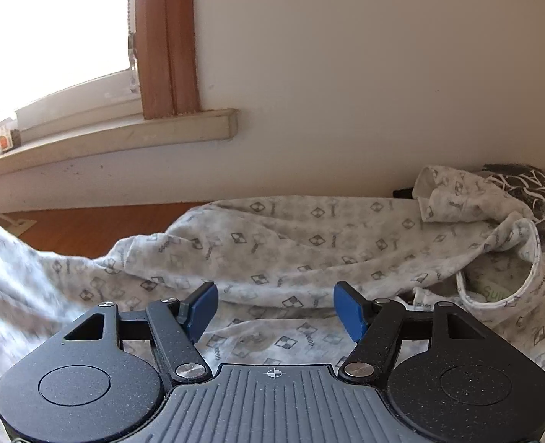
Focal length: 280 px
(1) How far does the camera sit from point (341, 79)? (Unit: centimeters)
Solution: around 27.6 cm
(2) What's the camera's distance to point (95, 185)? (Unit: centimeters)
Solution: around 32.4 cm
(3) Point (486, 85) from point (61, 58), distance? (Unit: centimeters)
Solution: around 63.4 cm
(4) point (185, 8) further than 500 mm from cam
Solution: nope
